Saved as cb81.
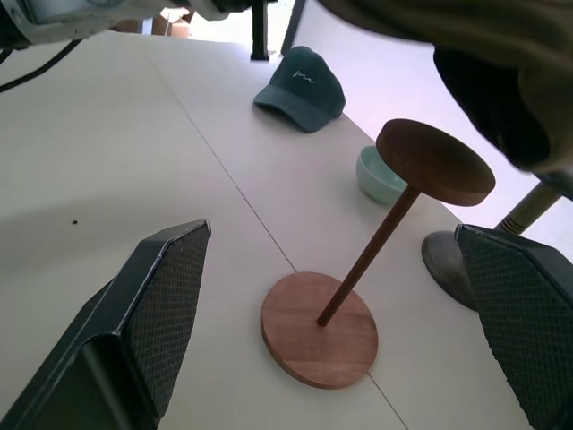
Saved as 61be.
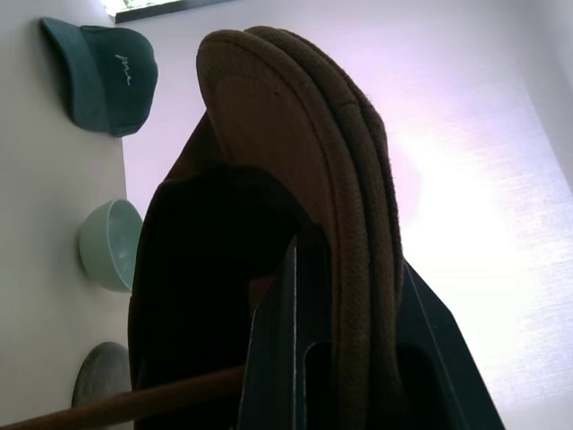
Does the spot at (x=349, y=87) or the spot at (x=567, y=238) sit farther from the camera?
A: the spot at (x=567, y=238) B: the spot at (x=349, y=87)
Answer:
A
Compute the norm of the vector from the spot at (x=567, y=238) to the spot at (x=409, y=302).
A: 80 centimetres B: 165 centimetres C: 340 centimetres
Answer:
A
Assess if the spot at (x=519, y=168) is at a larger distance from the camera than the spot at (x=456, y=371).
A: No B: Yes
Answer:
B
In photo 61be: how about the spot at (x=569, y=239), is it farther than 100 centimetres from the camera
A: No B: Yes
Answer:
A
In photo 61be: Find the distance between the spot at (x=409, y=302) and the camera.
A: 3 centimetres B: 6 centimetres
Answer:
B
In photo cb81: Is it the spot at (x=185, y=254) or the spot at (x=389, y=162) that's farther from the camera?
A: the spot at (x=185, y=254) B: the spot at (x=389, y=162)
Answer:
B
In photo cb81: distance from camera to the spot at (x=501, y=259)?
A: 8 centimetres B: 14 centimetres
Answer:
A
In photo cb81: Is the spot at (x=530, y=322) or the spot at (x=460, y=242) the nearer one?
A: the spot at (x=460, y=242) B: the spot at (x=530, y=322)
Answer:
B
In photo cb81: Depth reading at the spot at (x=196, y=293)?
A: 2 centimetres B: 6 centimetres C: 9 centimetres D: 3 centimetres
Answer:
C
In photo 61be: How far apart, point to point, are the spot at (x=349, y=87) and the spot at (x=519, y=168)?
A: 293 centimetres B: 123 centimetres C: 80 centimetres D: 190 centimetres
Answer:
C
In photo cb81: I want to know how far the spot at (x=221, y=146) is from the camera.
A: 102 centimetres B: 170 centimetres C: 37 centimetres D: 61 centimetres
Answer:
D
